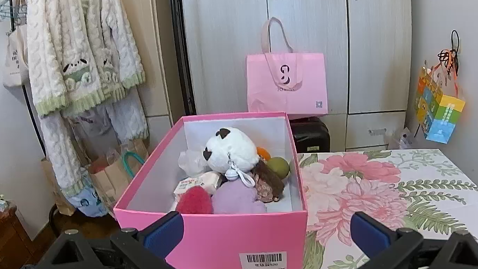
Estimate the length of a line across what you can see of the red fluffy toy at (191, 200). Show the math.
Actual size ~ 4.8 cm
Opposite edges: (179, 200), (211, 200)
Size in the image = 211 - 179 = 32 px
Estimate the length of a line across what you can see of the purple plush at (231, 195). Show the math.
Actual size ~ 6.7 cm
Opposite edges: (212, 196), (256, 195)
Size in the image = sqrt((256 - 212)**2 + (196 - 195)**2) = 44 px
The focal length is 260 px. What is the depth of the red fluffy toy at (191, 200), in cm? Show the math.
Depth = focal length * actual size / size in the image = 260 * 4.8 / 32 = 39.0 cm
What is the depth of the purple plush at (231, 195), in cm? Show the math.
Depth = focal length * actual size / size in the image = 260 * 6.7 / 44 = 39.6 cm
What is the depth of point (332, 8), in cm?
96.3
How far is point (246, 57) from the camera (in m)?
1.05
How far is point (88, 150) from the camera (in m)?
1.33
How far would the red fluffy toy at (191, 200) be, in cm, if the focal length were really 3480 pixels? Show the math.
Depth = focal length * actual size / size in the image = 3480 * 4.8 / 32 = 522.0 cm
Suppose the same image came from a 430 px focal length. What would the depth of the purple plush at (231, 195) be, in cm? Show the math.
Depth = focal length * actual size / size in the image = 430 * 6.7 / 44 = 65.5 cm
